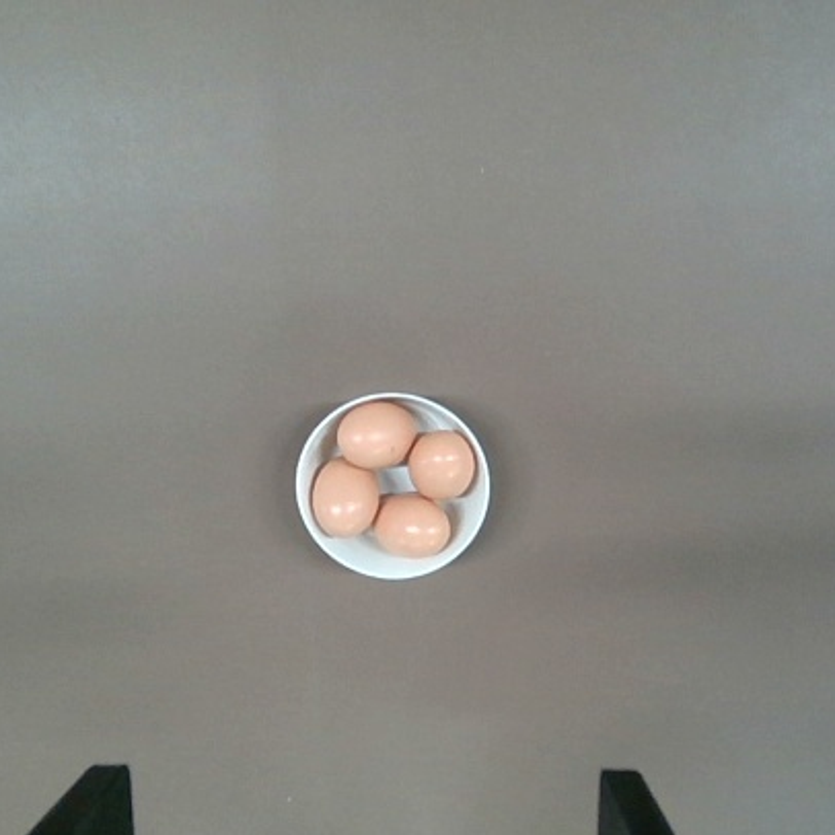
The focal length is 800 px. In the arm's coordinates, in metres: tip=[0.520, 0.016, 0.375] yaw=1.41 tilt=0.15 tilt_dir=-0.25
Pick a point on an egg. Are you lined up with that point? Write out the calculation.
Egg: at (375, 432)
Spot straight below the gripper: (408, 450)
Gap right in the image ≈ -0.019 m
Gap up in the image ≈ 0.013 m
Image right, in the arm's axes = (cos(yaw), sin(yaw)) = (cos(1.41), sin(1.41)) = (0.160, 0.987)
Image up, in the arm's axes = (-sin(yaw), cos(yaw)) = (-0.987, 0.160)
Move = gap right × image right + gap up × image up = -0.019 × (0.160, 0.987) + 0.013 × (-0.987, 0.160) = (-0.016, -0.017) m
New position = tip + move = (0.520, 0.016) + (-0.016, -0.017) = (0.504, -0.001) m
Distance to move = √((-0.016)² + (-0.017)²) = 0.023 m
Lined up (within 0.02 m)? 0.023 ≥ 0.02, so no
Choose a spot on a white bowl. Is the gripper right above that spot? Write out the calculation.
White bowl: at (358, 554)
Spot straight below the gripper: (408, 450)
Gap right in the image ≈ -0.033 m
Gap up in the image ≈ -0.067 m
Image right, in the arm's axes = (cos(yaw), sin(yaw)) = (cos(1.41), sin(1.41)) = (0.160, 0.987)
Image up, in the arm's axes = (-sin(yaw), cos(yaw)) = (-0.987, 0.160)
Move = gap right × image right + gap up × image up = -0.033 × (0.160, 0.987) + (-0.067) × (-0.987, 0.160) = (0.061, -0.043) m
New position = tip + move = (0.520, 0.016) + (0.061, -0.043) = (0.581, -0.027) m
Distance to move = √(0.061² + (-0.043)²) = 0.075 m
Lined up (within 0.02 m)? 0.075 ≥ 0.02, so no
